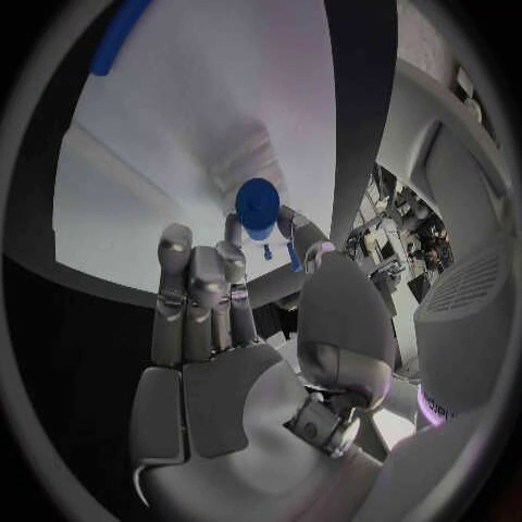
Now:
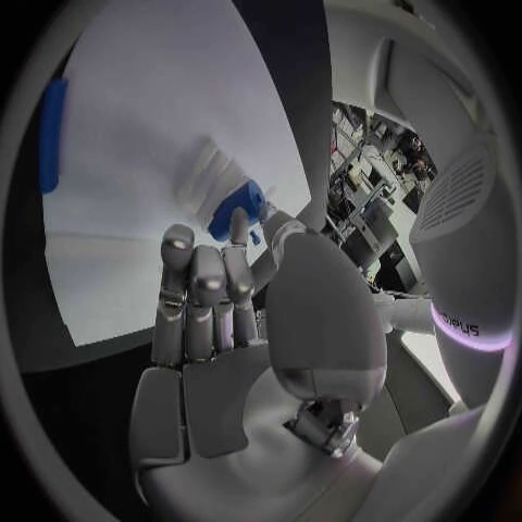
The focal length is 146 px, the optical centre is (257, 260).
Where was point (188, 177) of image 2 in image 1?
[230, 153]
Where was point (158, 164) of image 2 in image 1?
[207, 122]
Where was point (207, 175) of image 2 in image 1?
[249, 160]
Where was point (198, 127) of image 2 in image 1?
[257, 110]
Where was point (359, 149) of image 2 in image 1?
[380, 218]
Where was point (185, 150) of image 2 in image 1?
[237, 124]
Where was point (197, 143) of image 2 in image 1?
[251, 124]
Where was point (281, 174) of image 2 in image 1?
[312, 202]
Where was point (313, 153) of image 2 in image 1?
[345, 198]
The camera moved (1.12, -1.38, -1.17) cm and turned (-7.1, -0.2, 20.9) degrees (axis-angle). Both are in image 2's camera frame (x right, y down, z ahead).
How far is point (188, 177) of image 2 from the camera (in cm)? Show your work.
Same point in image 1: (230, 153)
Lens distortion: too large to triangulate
Depth by eye ≈ 11.1 cm
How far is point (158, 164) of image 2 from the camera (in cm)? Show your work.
Same point in image 1: (207, 122)
Lens distortion: too large to triangulate
Depth by eye ≈ 8.7 cm
